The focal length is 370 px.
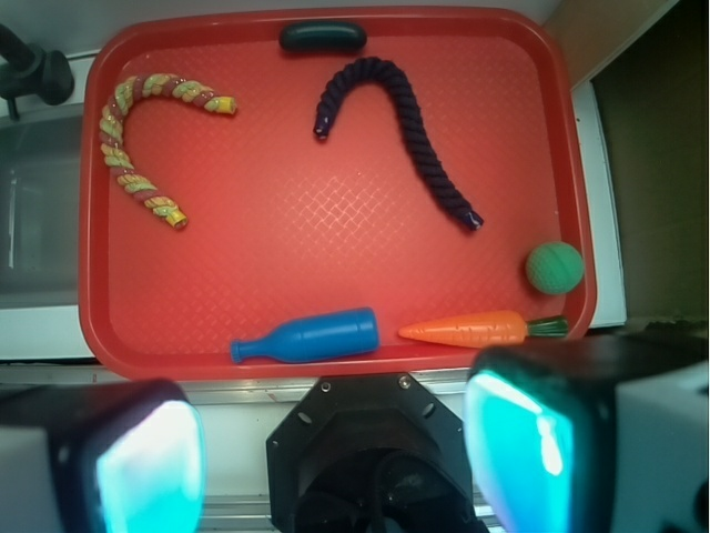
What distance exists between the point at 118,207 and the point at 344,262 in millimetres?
191

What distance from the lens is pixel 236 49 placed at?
30.4 centimetres

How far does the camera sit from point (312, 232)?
29.2cm

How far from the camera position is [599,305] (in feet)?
0.979

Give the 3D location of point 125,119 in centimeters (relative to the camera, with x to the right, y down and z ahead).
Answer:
(-18.0, -13.0, 30.0)

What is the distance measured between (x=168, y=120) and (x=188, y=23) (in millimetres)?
83

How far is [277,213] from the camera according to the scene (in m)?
0.293

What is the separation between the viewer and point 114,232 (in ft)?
0.956

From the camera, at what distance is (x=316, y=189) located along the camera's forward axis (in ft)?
0.966

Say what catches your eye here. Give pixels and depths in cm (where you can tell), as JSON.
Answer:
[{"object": "tray", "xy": [334, 360], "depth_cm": 27.4}, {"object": "navy rope", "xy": [405, 122]}]

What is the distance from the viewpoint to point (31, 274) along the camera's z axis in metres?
0.303

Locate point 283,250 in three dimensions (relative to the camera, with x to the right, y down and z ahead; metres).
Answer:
(-0.043, -0.017, 0.290)

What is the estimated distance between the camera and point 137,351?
28.2 cm

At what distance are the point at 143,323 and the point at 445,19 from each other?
353 mm

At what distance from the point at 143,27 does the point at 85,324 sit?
25.2cm
